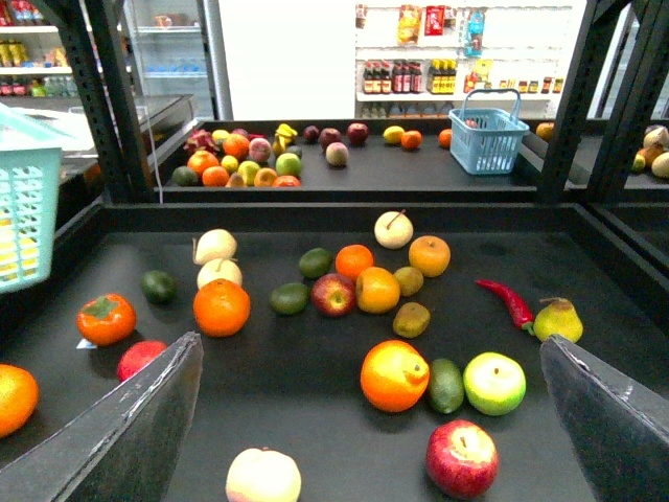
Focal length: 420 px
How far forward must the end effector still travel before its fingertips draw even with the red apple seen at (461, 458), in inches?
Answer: The red apple seen at (461, 458): 8.4 in.
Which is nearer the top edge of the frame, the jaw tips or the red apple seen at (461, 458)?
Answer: The jaw tips are nearer the top of the frame than the red apple seen at (461, 458).
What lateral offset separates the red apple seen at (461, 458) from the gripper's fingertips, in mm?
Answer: It's 134 mm right.
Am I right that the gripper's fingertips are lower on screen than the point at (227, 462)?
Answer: No.
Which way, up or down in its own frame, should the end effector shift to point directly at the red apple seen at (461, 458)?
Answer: Move down.
